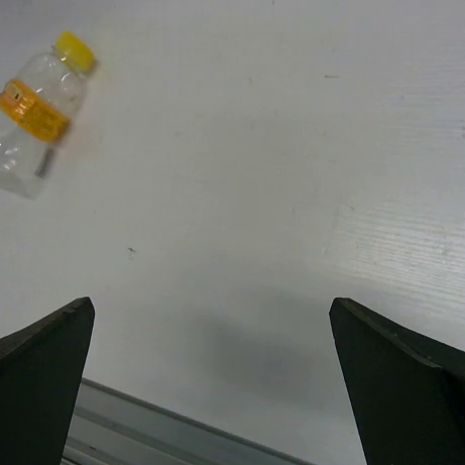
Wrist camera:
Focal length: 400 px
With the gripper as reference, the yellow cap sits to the left.
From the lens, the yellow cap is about 0.34 m away.
